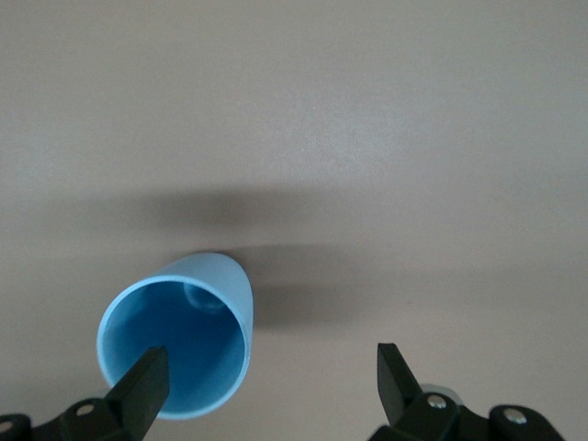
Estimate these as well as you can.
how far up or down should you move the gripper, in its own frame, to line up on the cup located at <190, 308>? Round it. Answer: down 2 cm
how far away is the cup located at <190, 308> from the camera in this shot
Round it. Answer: ~28 cm
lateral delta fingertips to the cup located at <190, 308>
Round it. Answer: left 7 cm
